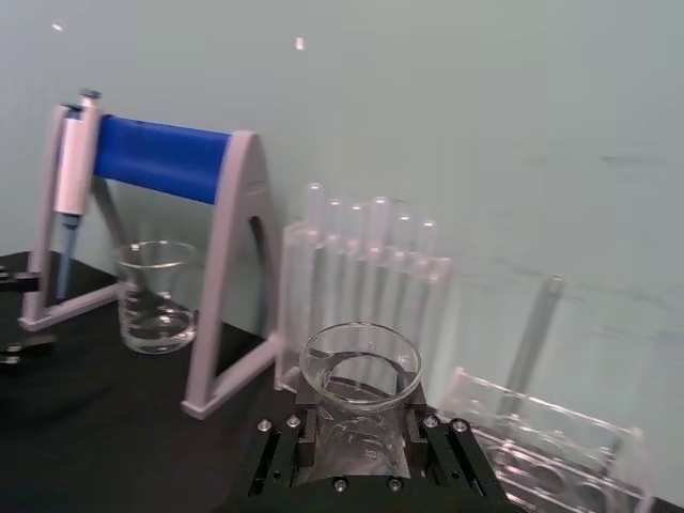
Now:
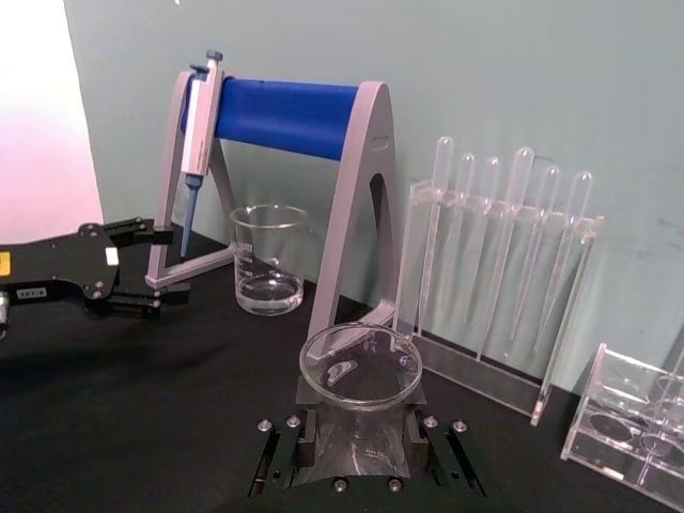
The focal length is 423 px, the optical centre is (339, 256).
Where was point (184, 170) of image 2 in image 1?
[59, 209]
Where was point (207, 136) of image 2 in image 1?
[85, 174]
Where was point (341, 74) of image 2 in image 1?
[225, 115]
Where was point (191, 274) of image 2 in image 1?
[74, 313]
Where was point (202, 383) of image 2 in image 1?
[73, 433]
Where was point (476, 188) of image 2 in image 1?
[343, 230]
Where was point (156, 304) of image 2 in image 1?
[13, 359]
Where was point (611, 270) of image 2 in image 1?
[463, 302]
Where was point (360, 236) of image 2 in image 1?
[250, 271]
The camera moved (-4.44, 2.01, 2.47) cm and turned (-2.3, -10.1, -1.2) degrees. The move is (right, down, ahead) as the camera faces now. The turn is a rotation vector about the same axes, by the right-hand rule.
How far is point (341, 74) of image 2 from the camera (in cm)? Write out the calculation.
Same point in image 1: (225, 115)
Lens distortion: small
With the camera's turn undone = (225, 115) rotated by (2.3, 10.1, 1.2) degrees = (304, 99)
Shift in x = 304 - 341 = -37 px
Pixels from centre = 304 - 339 = -35 px
Depth = (focal length * move right - pixels from centre * move ahead) / shift = (423 * (-4.44) - (-35) * 2.47) / (-37) = (-1878.12 - (-86.45)) / (-37) = -1791.67 / (-37) = 48.4 cm
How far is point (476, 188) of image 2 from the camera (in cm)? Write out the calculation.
Same point in image 1: (343, 230)
Lens distortion: small
With the camera's turn undone = (343, 230) rotated by (2.3, 10.1, 1.2) degrees = (419, 213)
Shift in x = 419 - 476 = -57 px
Pixels from centre = 419 - 339 = 80 px
Depth = (focal length * move right - pixels from centre * move ahead) / shift = (423 * (-4.44) - 80 * 2.47) / (-57) = (-1878.12 - 197.6) / (-57) = -2075.72 / (-57) = 36.4 cm
